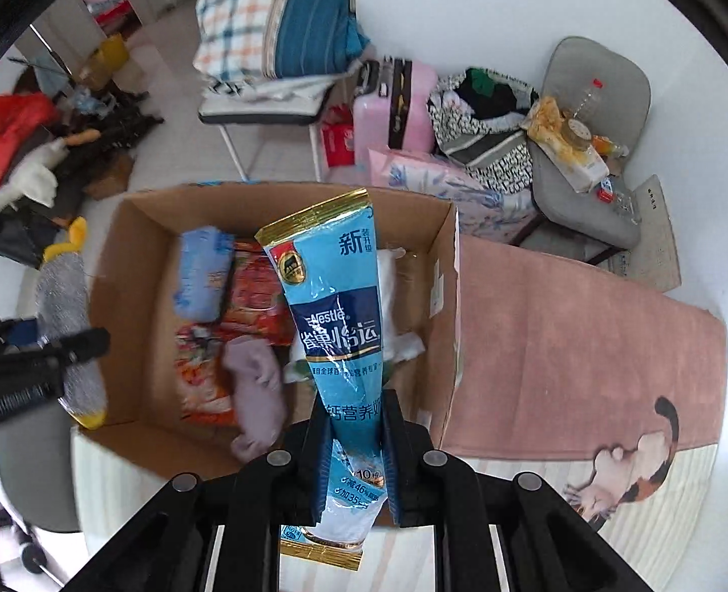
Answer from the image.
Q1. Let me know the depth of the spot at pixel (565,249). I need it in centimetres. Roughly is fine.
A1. About 110 cm.

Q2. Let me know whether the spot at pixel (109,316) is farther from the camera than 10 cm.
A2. Yep.

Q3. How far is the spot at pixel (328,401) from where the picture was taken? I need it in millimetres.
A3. About 96 mm.

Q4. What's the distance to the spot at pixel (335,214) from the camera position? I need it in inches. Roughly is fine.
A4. About 3 in.

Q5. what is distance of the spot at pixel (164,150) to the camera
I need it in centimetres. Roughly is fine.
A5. About 131 cm.

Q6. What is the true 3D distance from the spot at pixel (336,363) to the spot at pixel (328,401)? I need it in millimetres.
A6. About 17 mm.

